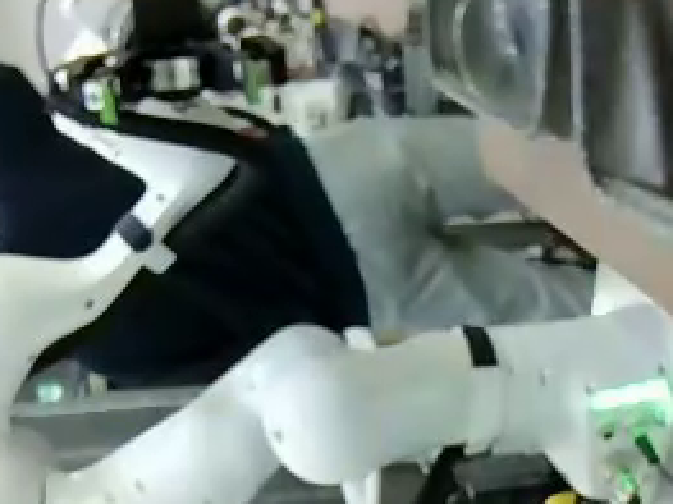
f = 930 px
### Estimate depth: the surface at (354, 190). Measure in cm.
Looks like 184.8 centimeters.

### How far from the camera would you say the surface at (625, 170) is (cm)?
Roughly 52.1 centimeters.

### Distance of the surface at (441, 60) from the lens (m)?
The camera is 0.859 meters from the surface at (441, 60).

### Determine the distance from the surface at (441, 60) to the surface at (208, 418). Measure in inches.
Roughly 15.5 inches.

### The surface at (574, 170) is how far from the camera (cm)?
Depth: 74.9 centimeters.

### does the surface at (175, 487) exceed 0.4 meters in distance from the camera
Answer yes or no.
yes

